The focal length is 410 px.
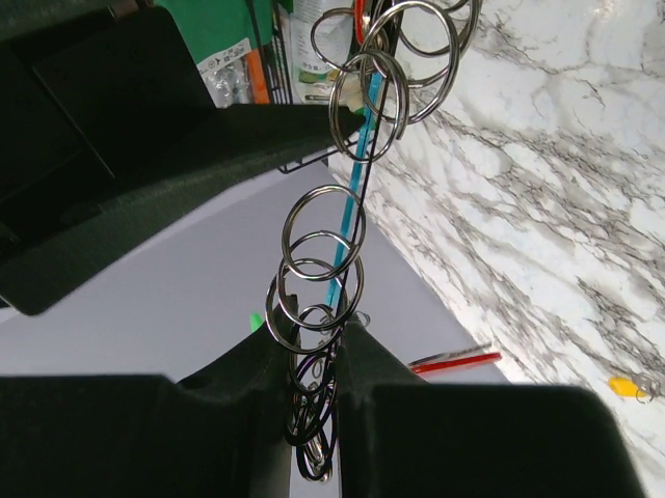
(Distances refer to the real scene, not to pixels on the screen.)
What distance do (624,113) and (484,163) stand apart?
0.18m

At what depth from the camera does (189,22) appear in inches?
15.74

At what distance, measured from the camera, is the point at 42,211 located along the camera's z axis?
0.13 metres

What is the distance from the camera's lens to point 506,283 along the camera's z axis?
1.853ft

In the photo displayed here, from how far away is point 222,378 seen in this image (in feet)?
0.25

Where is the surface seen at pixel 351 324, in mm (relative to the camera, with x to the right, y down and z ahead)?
(5, 19, 112)

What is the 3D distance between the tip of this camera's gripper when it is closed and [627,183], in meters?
0.33

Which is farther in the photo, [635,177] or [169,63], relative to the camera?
[635,177]

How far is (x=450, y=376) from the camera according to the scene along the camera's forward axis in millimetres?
725

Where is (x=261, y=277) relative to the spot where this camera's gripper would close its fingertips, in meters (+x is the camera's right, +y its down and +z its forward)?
(-0.148, 0.031, 0.702)

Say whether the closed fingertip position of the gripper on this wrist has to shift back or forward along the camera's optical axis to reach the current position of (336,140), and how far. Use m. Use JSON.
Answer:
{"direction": "back", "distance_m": 0.031}

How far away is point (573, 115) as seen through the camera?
0.35 m

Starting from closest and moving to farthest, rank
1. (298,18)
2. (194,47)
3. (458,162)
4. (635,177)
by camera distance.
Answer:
(635,177), (194,47), (298,18), (458,162)

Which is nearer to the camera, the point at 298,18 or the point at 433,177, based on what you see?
the point at 298,18

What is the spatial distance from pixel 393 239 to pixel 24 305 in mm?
753

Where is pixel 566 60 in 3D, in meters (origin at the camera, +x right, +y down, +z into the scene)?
(0.190, -0.159, 0.331)

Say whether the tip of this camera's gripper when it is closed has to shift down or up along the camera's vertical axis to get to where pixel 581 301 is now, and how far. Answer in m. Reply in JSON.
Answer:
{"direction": "down", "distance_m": 0.035}

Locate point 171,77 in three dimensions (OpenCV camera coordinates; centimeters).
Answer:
(-6.0, -6.5, 14.9)

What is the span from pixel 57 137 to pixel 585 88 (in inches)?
14.49

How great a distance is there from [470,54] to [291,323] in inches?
15.97

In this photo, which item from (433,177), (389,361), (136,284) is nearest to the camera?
(389,361)

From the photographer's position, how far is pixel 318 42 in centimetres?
48.9

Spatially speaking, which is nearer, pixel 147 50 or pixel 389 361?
pixel 389 361

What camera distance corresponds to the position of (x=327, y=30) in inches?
18.84

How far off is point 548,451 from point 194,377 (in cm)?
6.4

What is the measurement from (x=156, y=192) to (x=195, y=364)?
710 millimetres

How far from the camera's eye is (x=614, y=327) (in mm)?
430
